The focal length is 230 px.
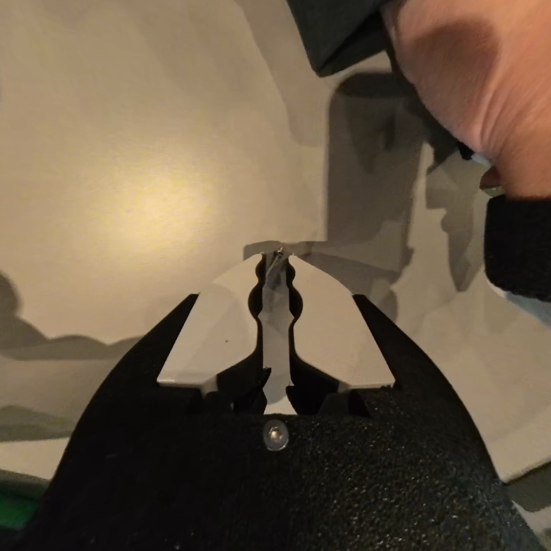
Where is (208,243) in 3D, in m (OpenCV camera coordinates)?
(-0.041, -0.020, 0.141)

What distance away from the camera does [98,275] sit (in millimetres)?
145

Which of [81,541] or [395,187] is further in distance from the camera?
[395,187]

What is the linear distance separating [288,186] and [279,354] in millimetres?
121

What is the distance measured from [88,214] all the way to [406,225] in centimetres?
18.8

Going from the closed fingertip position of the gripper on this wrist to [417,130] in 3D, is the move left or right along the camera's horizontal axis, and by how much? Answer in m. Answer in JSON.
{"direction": "right", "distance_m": 0.076}

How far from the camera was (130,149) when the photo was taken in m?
0.119

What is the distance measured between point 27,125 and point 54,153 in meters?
0.015

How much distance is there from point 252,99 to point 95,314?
0.163m

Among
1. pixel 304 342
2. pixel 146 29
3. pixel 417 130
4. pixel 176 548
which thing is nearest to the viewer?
pixel 176 548

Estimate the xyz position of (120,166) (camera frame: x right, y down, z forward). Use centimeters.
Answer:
(-8.2, -5.8, 12.2)

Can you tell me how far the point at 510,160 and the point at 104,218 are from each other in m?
0.175

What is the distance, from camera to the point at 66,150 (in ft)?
0.386

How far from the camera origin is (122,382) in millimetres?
62

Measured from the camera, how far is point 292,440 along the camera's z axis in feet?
0.157

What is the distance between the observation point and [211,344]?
0.239 feet

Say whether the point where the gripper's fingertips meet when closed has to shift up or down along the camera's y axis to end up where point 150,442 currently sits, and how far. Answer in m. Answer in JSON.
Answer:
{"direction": "down", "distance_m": 0.044}

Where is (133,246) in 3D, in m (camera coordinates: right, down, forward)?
(-0.085, -0.017, 0.139)

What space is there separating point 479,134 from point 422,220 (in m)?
0.080

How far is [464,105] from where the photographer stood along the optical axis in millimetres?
69

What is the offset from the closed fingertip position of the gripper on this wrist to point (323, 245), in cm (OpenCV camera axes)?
(3.0, -0.9, 0.3)

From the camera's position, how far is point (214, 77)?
0.110 meters

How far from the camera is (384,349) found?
0.235ft

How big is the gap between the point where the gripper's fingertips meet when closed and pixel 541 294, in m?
0.109

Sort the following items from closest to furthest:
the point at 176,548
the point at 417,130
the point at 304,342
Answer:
1. the point at 176,548
2. the point at 304,342
3. the point at 417,130

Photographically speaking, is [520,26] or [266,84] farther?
[266,84]

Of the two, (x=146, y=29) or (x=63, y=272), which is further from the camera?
(x=63, y=272)
